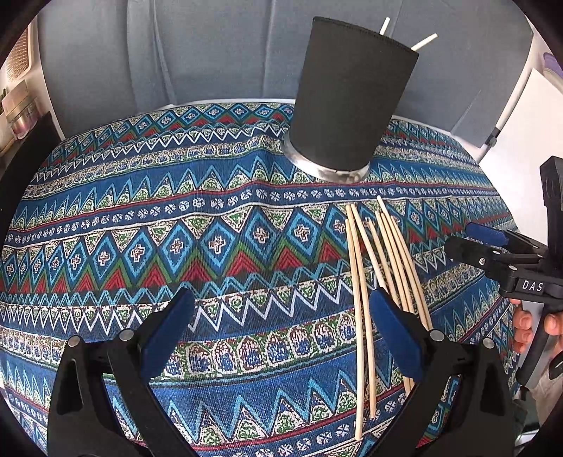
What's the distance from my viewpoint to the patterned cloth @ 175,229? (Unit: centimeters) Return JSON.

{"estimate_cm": 17.0}

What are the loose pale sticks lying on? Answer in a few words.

a patterned cloth

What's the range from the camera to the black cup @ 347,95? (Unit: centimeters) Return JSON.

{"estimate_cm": 15.5}

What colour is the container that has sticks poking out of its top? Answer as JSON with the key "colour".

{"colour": "black"}

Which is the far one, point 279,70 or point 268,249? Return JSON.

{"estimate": "point 279,70"}

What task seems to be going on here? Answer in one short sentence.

Thin pale sticks are being put into a black cup.

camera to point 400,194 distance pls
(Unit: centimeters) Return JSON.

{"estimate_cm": 24.0}

